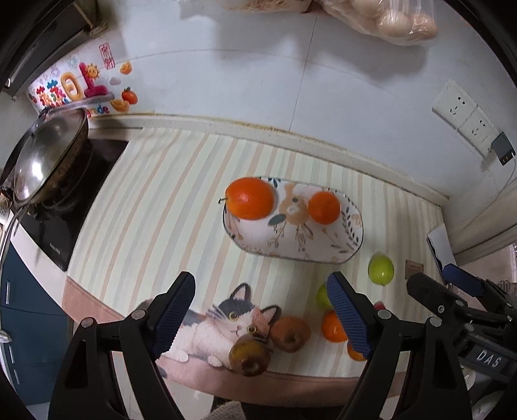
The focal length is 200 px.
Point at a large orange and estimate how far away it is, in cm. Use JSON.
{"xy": [250, 197], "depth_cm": 31.9}
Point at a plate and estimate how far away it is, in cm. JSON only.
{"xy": [288, 234], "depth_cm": 37.1}
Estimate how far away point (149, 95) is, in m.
0.375
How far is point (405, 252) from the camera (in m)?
0.380
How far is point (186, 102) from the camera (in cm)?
39.5
